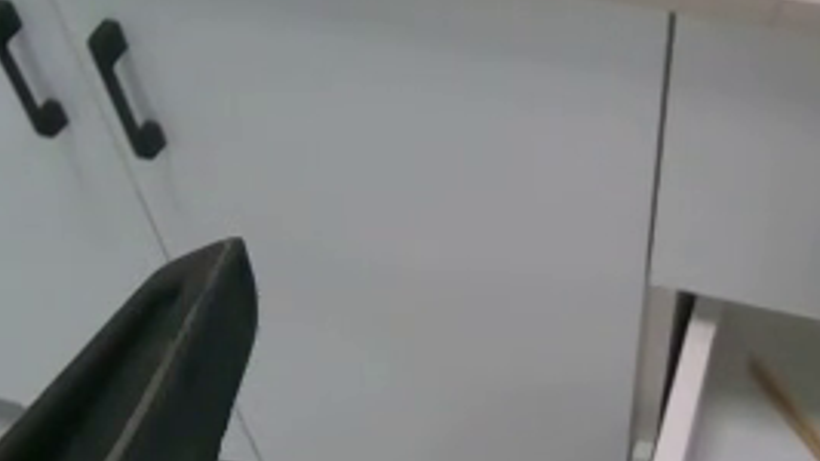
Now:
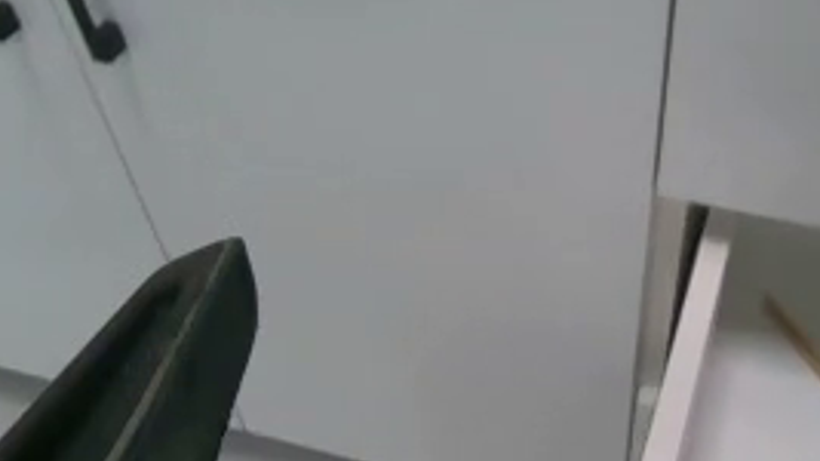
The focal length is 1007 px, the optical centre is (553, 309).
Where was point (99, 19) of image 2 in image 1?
[142, 120]
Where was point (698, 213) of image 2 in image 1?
[687, 300]
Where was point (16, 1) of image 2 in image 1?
[65, 101]
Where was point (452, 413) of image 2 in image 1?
[461, 460]
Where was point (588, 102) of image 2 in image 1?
[587, 207]
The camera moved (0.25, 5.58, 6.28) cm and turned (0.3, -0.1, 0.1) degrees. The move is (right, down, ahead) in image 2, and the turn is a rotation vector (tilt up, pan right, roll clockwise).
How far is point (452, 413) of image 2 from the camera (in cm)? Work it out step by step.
Match in image 1: (461, 460)
Lens distortion: small
Without the rotation = (461, 460) rotated by (-0.3, 0.1, -0.1) degrees = (463, 466)
Disparity in y = 466 − 413 = 53 px
Pixels from centre = 466 − 309 = 157 px
Depth = (focal length × move down − pixels from centre × move ahead) ÷ disparity = (1007 × 5.58 − 157 × 6.28) ÷ 53 = (5619.06 − 985.96) ÷ 53 = 4633.1 ÷ 53 = 87.4 cm
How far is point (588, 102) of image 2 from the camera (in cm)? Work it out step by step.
Match in image 1: (587, 207)
Lens distortion: small
Without the rotation = (587, 207) rotated by (-0.3, 0.1, -0.1) degrees = (589, 212)
Disparity in y = 212 − 102 = 110 px
Pixels from centre = 212 − 309 = -97 px
Depth = (focal length × move down − pixels from centre × move ahead) ÷ disparity = (1007 × 5.58 − (-97) × 6.28) ÷ 110 = (5619.06 − (-609.16)) ÷ 110 = 6228.22 ÷ 110 = 56.6 cm
